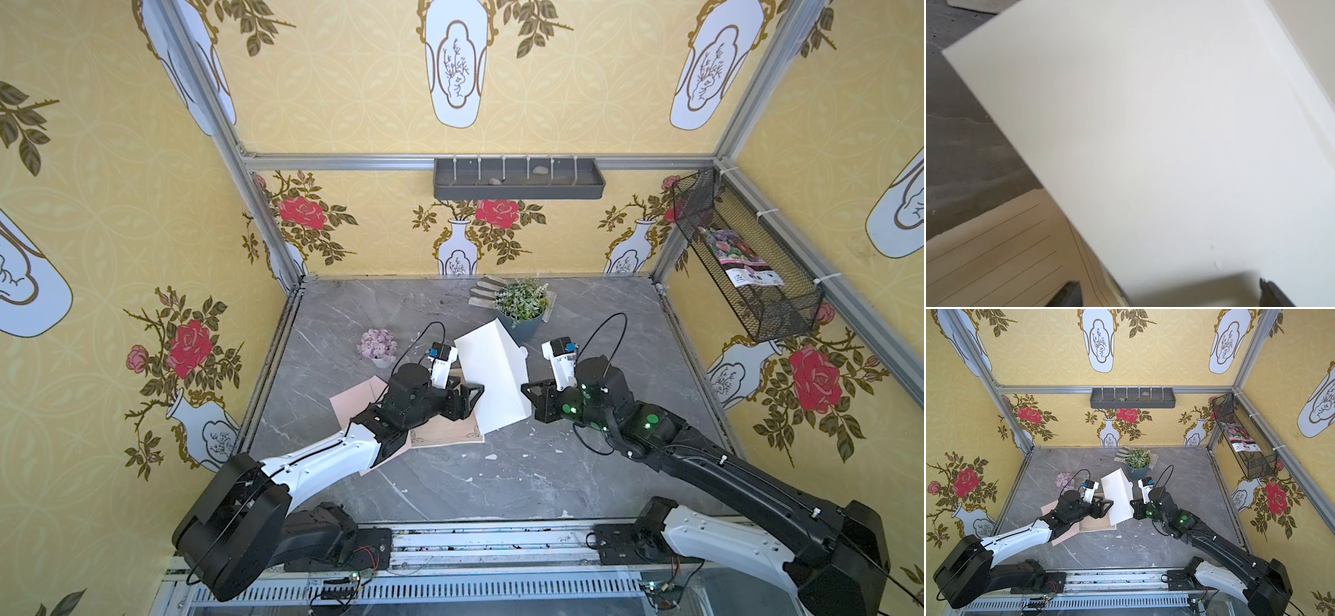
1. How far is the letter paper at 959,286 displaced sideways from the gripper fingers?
Left: 123 mm
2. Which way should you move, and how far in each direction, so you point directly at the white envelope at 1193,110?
Right: 10 mm, then up: 60 mm
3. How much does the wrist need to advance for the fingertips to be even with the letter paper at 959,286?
About 38 mm
